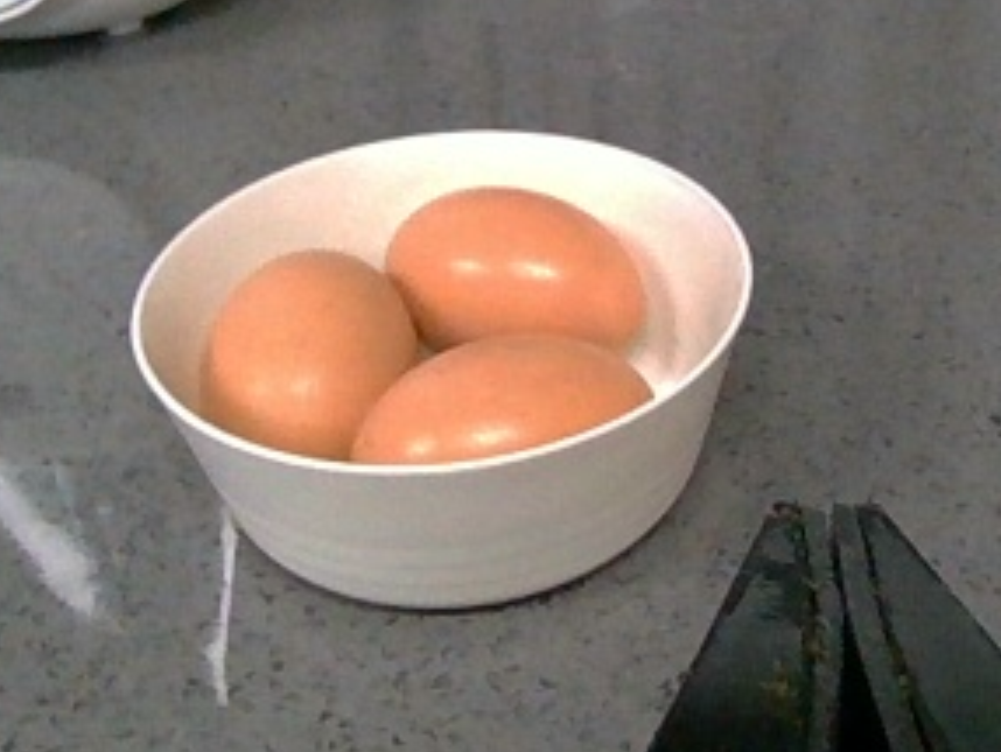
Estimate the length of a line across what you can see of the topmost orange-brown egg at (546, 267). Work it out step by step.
Real size: about 5.2 cm
Edges: (386, 264), (635, 269)
Apparent size = sqrt((635 - 386)^2 + (269 - 264)^2) = 249 px
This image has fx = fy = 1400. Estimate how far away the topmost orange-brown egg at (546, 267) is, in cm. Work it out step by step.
Distance = focal length * real size / apparent size = 1400 * 5.2 / 249 = 29.2 cm
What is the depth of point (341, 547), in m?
0.24
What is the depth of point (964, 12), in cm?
50.6
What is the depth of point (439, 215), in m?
0.30
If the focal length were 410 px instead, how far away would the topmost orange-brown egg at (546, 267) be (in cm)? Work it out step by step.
Distance = focal length * real size / apparent size = 410 * 5.2 / 249 = 8.6 cm
